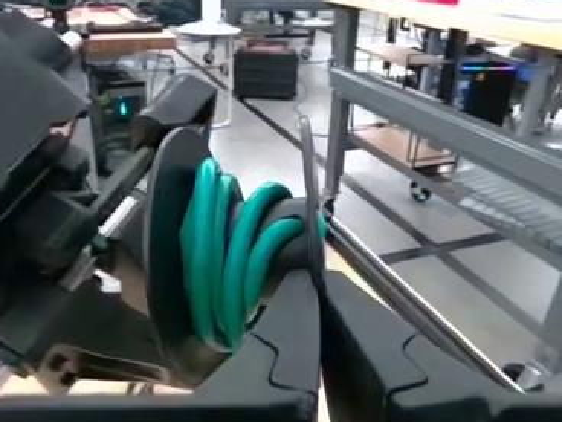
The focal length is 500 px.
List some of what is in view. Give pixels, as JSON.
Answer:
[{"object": "cord", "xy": [237, 256]}]

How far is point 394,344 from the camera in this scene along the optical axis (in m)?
0.071

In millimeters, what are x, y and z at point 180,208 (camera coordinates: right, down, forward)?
(-24, -1, 117)

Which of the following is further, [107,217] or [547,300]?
[547,300]

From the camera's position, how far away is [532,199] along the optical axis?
1.452 meters

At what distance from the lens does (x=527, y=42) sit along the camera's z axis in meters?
1.101

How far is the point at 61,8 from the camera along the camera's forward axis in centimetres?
181.8

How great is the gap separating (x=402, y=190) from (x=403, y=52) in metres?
0.972

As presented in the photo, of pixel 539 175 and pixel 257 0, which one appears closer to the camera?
pixel 539 175

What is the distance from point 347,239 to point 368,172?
7.181ft

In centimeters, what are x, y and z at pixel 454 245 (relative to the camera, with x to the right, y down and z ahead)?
(74.4, 14.7, 213.5)

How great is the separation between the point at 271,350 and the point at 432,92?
1.739 metres

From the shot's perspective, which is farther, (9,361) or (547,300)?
(547,300)

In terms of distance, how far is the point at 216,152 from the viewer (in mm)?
2901

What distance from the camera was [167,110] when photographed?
7.40 inches

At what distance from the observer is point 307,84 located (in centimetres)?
417.3

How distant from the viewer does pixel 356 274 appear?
585 millimetres

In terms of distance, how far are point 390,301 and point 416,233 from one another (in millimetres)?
1738
